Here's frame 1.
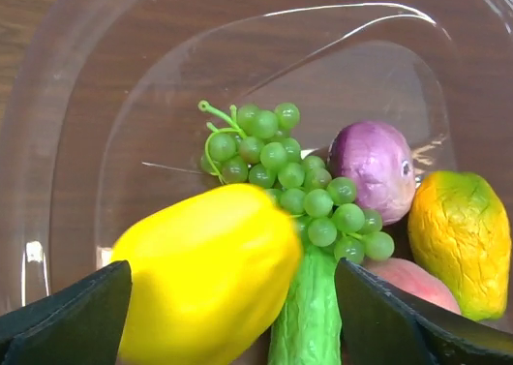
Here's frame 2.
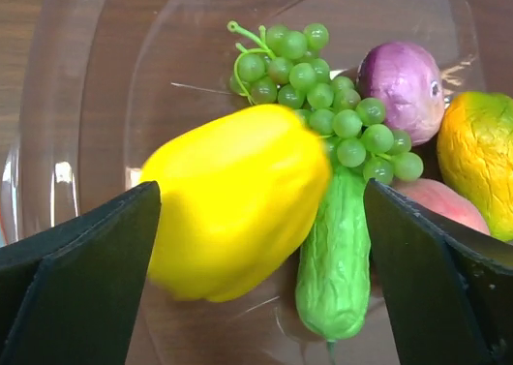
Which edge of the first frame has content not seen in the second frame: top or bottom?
top
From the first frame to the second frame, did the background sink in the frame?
no
